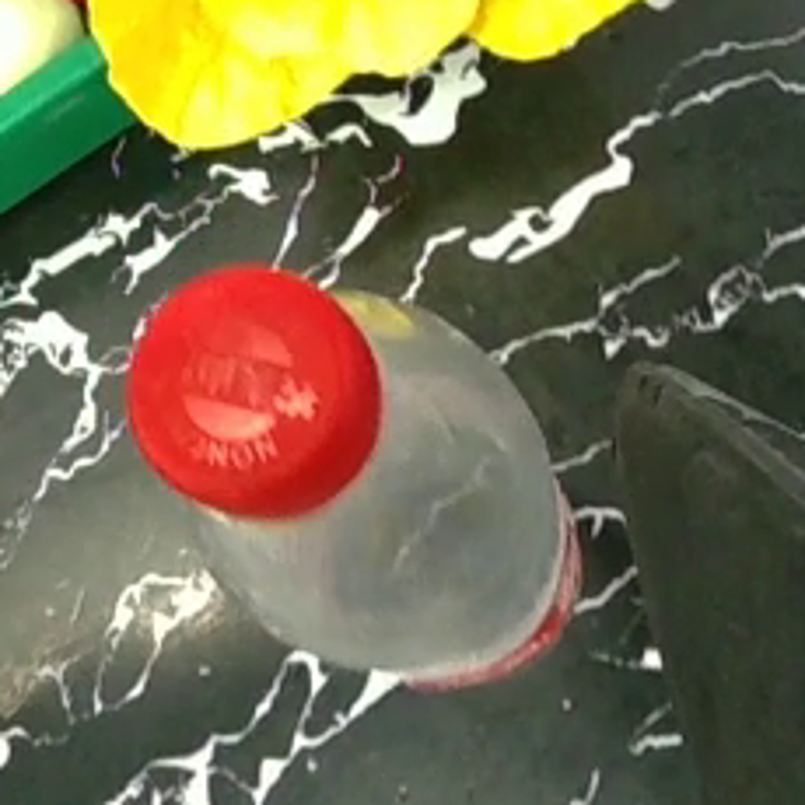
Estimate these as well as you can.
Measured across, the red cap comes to 1.2 in.
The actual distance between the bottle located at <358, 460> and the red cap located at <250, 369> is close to 0.7 in.
